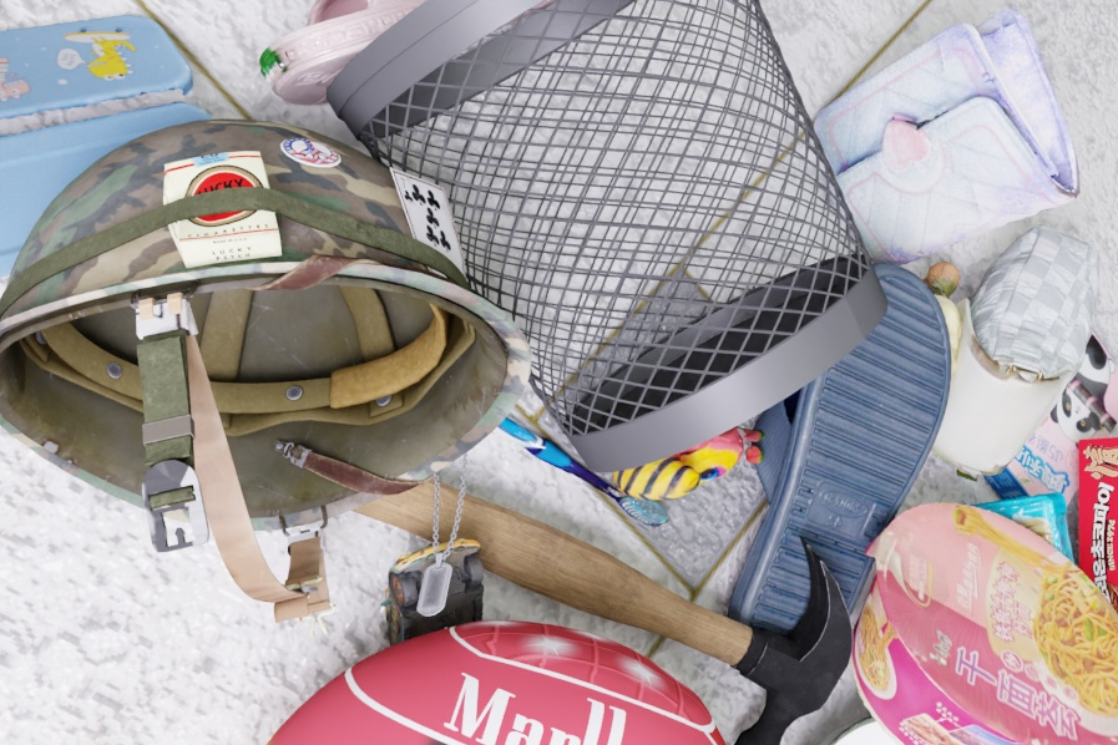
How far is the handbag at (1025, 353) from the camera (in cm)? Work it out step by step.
Edge pixels: (1019, 236), (1011, 461)
Physical size across the line of sight ≈ 15.6 cm
Apparent size = √((1019 − 1011)² + (461 − 236)²) = 225 px
Focal length ≈ 1140 px
Depth = focal length × physical size / apparent size = 1140 × 15.6 / 225 = 79.0 cm
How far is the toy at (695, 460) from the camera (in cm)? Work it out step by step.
Edge pixels: (617, 488), (760, 436)
Physical size across the line of sight ≈ 8.9 cm
Apparent size = √((760 − 617)² + (488 − 436)²) = 152 px
Depth = focal length × physical size / apparent size = 1140 × 8.9 / 152 = 66.8 cm
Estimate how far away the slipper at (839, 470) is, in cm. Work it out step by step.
Edge pixels: (920, 277), (750, 624)
Physical size across the line of sight ≈ 24.6 cm
Apparent size = √((920 − 750)² + (624 − 277)²) = 386 px
Depth = focal length × physical size / apparent size = 1140 × 24.6 / 386 = 72.7 cm
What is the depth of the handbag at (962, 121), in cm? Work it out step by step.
Edge pixels: (838, 185), (1059, 101)
Physical size across the line of sight ≈ 15.6 cm
Apparent size = √((1059 − 838)² + (185 − 101)²) = 236 px
Depth = focal length × physical size / apparent size = 1140 × 15.6 / 236 = 75.4 cm
